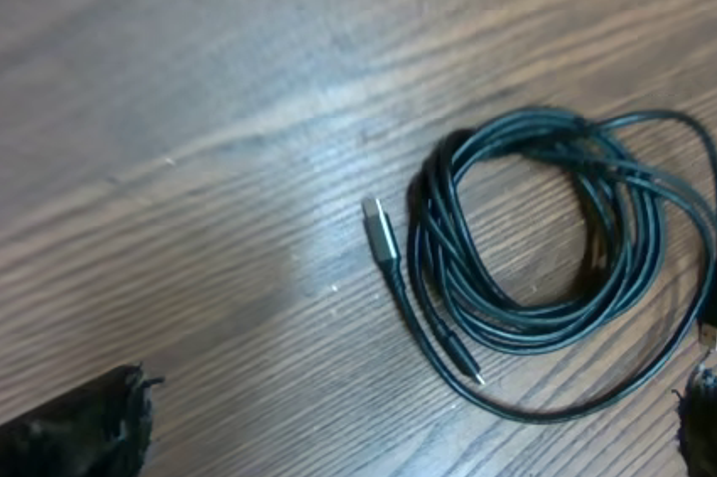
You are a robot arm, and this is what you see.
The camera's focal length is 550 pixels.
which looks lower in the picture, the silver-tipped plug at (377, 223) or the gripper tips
The gripper tips
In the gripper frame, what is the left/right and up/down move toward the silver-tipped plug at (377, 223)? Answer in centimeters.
2cm left and 4cm down
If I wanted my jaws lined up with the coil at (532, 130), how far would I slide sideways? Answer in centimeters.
5cm right
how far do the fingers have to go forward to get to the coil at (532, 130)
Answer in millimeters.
Roughly 174mm
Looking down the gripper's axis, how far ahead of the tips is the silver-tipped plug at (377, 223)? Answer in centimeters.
Roughly 15cm
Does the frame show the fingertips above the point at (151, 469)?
Yes
